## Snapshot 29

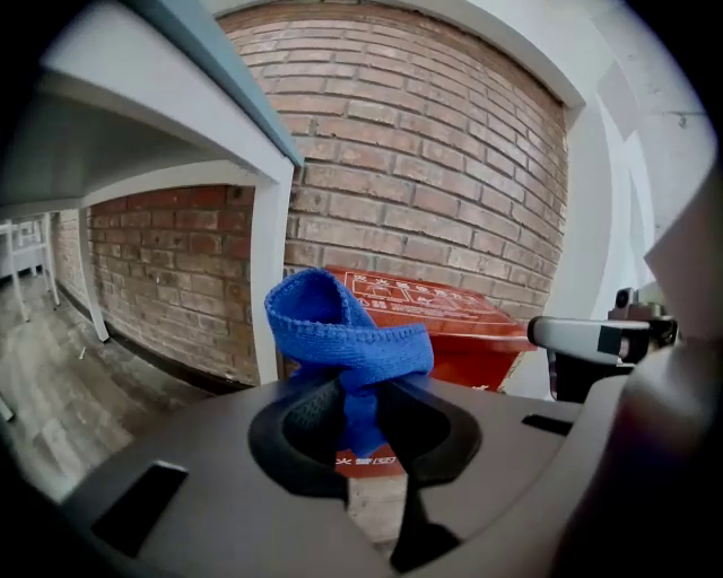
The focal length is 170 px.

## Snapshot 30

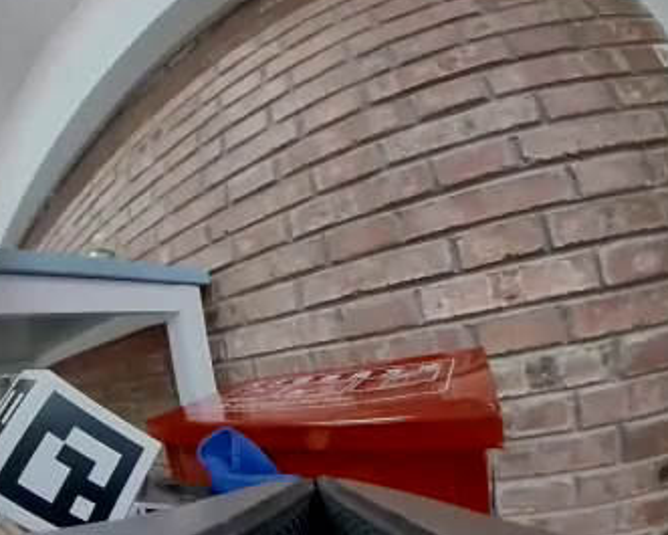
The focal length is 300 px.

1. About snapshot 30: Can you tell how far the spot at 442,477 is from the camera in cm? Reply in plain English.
Measured from the camera, the spot at 442,477 is 16.3 cm away.
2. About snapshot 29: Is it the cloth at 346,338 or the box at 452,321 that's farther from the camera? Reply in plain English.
Of the cloth at 346,338 and the box at 452,321, the one sitting further away is the box.
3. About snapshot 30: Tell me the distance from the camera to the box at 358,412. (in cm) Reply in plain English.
The distance between the camera and the box at 358,412 comes out to 20.4 cm.
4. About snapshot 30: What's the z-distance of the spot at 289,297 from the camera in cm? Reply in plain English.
The z-distance from the camera to the spot at 289,297 is 50.0 cm.
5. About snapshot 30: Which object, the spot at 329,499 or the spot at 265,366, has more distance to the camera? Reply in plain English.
Looking at the spot at 329,499 and the spot at 265,366, the one further back is the spot at 265,366.
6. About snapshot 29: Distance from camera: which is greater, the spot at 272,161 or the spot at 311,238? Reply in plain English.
Of the spot at 272,161 and the spot at 311,238, the more distant from the viewpoint is the spot at 311,238.
